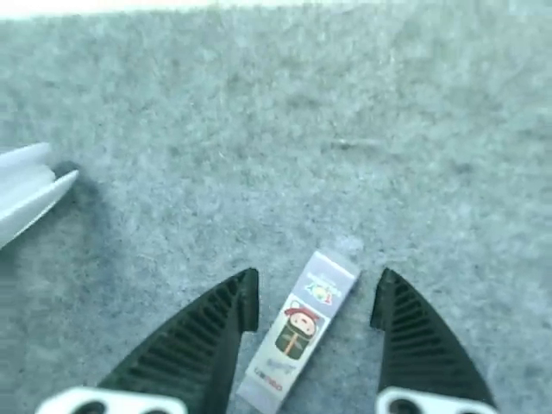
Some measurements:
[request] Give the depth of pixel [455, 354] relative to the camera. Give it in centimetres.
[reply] Approximately 8.9 centimetres.
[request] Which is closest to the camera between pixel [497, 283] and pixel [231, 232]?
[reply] Pixel [497, 283].
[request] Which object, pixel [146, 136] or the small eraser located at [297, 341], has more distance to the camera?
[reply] Pixel [146, 136].
